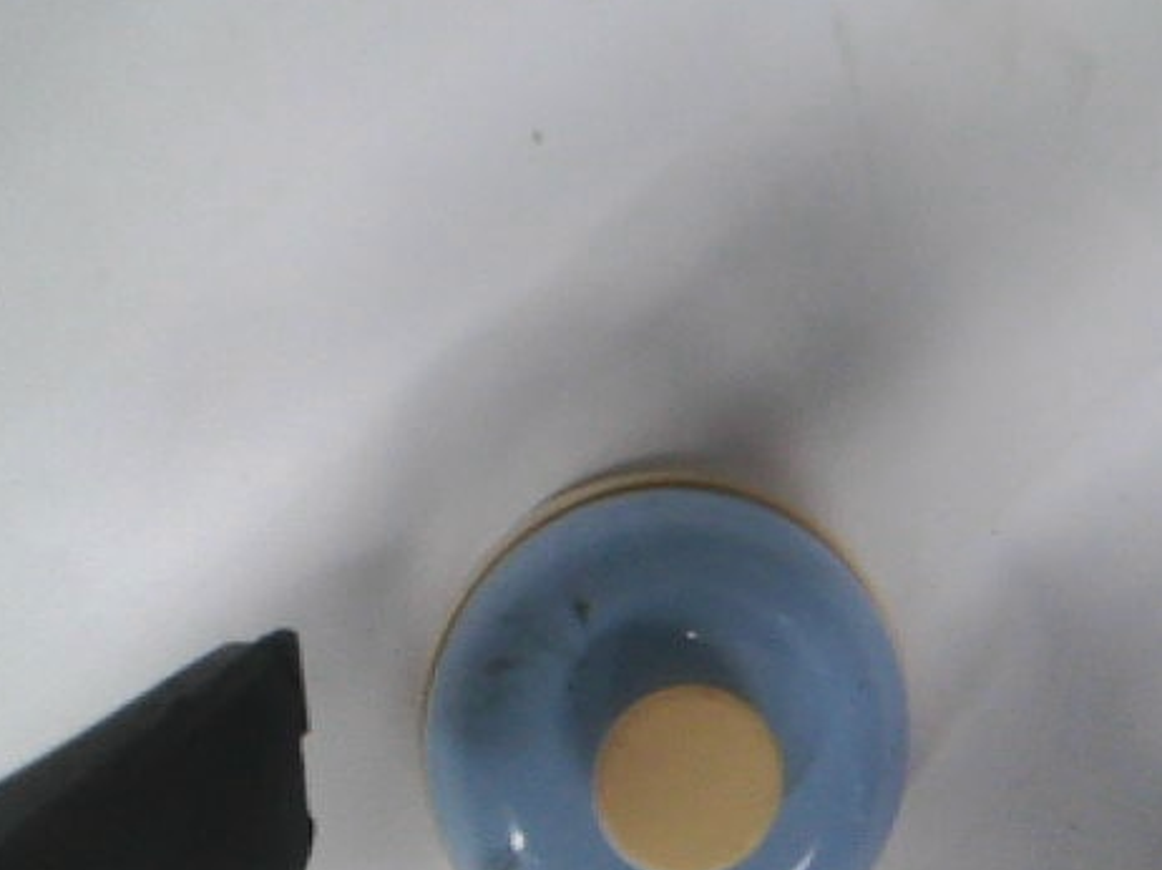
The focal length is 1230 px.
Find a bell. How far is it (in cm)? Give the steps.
Location: (670, 760)
Edges: (428, 731), (904, 731)
Span in the image = 904 - 428 = 476 px
Real span ~ 5.4 cm
Depth = focal length * real span / span in the image = 1230 * 5.4 / 476 = 14.0 cm
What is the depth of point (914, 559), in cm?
17.3
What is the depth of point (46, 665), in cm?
15.9
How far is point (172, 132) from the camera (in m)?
0.161
